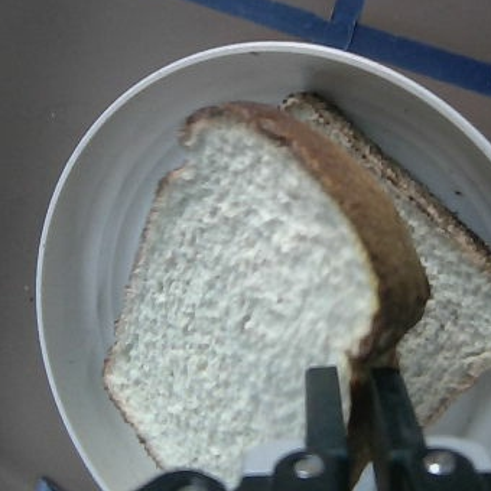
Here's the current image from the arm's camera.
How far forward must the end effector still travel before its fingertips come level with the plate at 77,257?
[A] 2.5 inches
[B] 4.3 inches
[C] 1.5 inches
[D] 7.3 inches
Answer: [B] 4.3 inches
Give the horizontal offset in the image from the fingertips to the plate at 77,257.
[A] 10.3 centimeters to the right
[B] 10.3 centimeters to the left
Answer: [B] 10.3 centimeters to the left
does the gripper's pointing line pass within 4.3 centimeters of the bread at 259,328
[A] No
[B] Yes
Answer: [B] Yes
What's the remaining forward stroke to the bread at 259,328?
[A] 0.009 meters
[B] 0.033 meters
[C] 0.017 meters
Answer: [B] 0.033 meters
